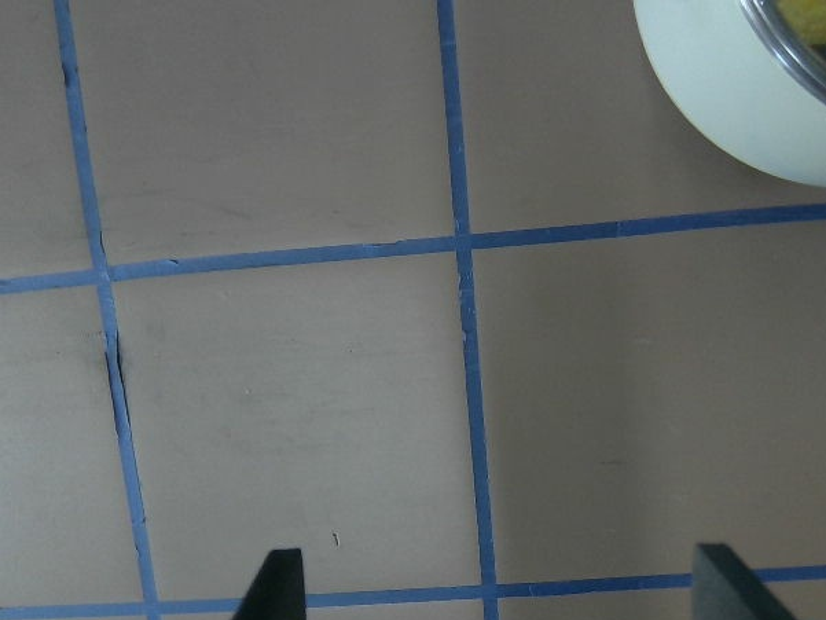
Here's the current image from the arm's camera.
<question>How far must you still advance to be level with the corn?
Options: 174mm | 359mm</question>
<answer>174mm</answer>
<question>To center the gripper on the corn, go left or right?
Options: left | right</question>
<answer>right</answer>
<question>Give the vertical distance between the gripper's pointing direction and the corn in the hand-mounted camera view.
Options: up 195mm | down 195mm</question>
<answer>up 195mm</answer>
